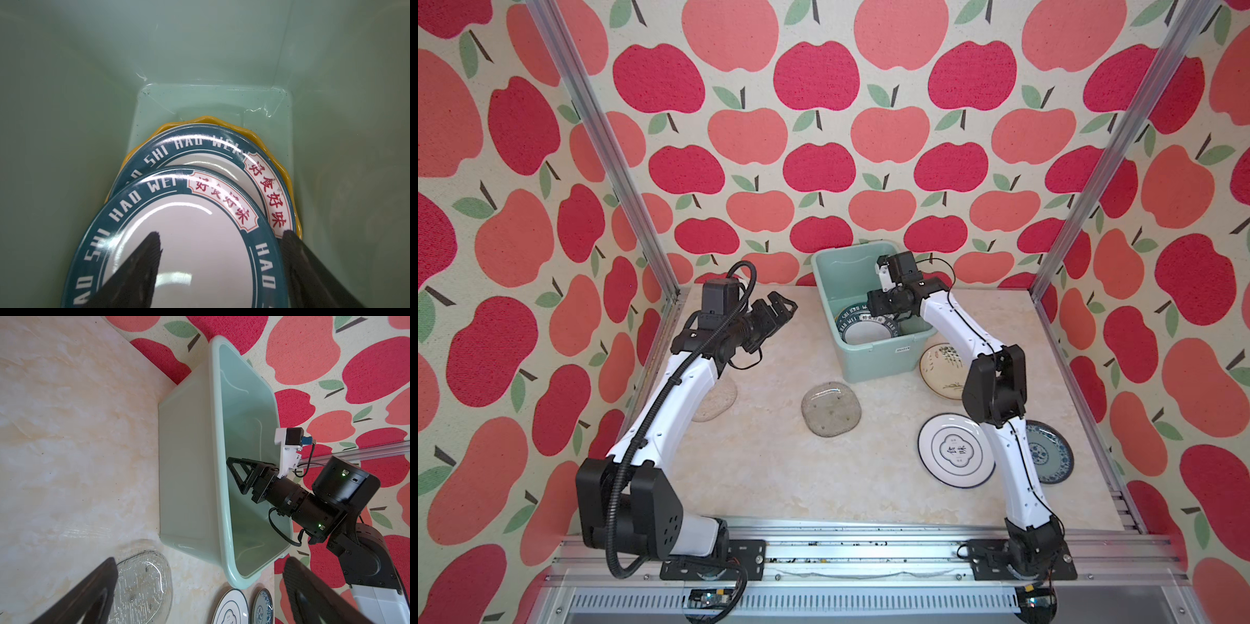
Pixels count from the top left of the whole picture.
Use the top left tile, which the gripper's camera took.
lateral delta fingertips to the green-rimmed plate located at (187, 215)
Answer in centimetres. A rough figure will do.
3 left

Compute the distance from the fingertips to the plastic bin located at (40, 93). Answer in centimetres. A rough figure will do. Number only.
16

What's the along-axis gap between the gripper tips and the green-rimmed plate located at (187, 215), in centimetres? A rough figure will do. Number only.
6

